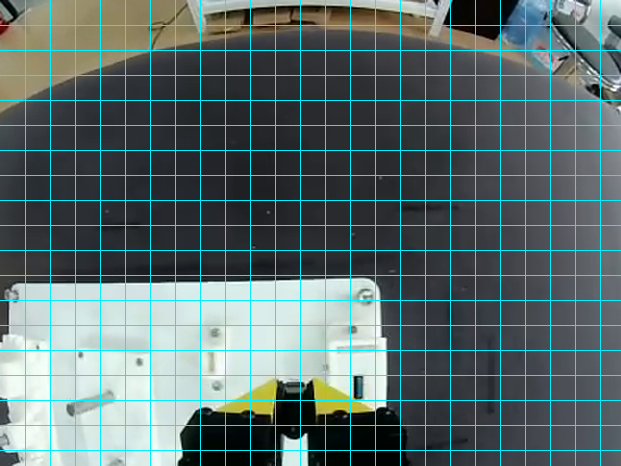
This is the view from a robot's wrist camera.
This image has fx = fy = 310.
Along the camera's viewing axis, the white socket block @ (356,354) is 15 cm out.
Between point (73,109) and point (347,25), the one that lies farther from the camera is point (347,25).
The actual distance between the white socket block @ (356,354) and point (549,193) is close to 21 cm.
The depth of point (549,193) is 21 cm.
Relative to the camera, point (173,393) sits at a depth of 16 cm.
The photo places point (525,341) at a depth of 17 cm.
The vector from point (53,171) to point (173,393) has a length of 22 cm.
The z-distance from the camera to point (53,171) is 21 cm.
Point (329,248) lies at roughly 19 cm from the camera.
